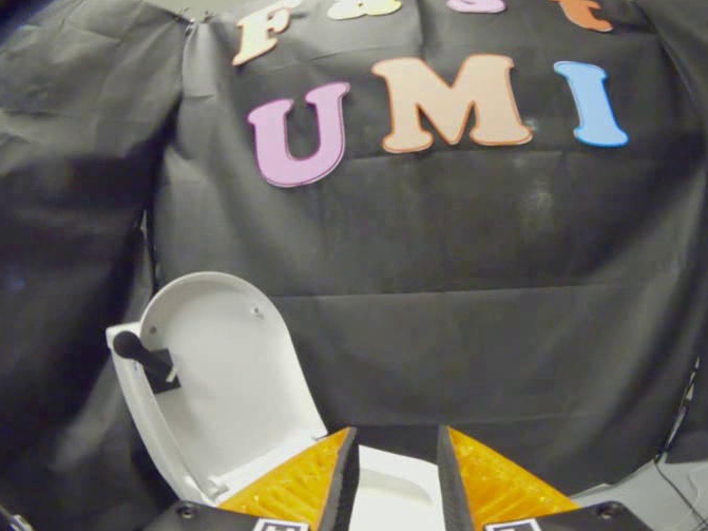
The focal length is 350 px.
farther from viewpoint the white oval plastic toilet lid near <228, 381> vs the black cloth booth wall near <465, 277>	The black cloth booth wall.
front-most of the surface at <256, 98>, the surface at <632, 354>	The surface at <632, 354>.
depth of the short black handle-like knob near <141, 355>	17.5in.
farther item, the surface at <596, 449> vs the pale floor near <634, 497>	The surface at <596, 449>.
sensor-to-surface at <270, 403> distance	25.2in.
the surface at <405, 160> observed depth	29.5in.
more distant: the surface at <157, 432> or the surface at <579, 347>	The surface at <579, 347>.
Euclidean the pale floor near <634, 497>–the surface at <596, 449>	8.1in.
